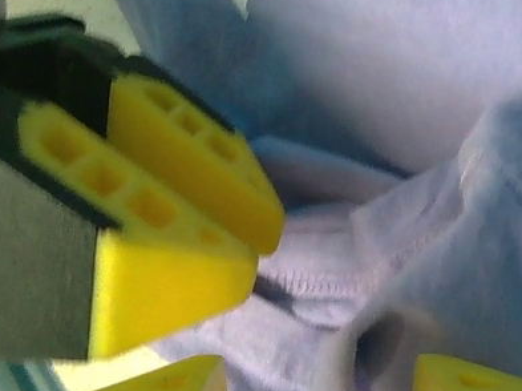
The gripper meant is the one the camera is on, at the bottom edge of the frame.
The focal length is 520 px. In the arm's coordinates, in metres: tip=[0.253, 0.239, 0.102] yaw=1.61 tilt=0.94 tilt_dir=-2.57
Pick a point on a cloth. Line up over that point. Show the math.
Cloth: pixel (470, 63)
Going straight down, the gripper lands at: (385, 375)
Offset right in the image: about 0.021 m
Offset up in the image: about 0.077 m
Image right, in the arm's axes = (cos(yaw), sin(yaw)) = (cos(1.61), sin(1.61)) = (-0.039, 0.999)
Image up, in the arm's axes = (-sin(yaw), cos(yaw)) = (-0.999, -0.039)
Move = offset right * image right + offset up * image up = 0.021 * (-0.039, 0.999) + 0.077 * (-0.999, -0.039) = (-0.078, 0.018) m
Goal = tip + move = (0.253, 0.239) + (-0.078, 0.018) = (0.175, 0.257) m
Distance to move = sqrt((-0.078)^2 + 0.018^2) = 0.080 m
Already lined up (within 0.02 m)? 0.080 >= 0.02, so no
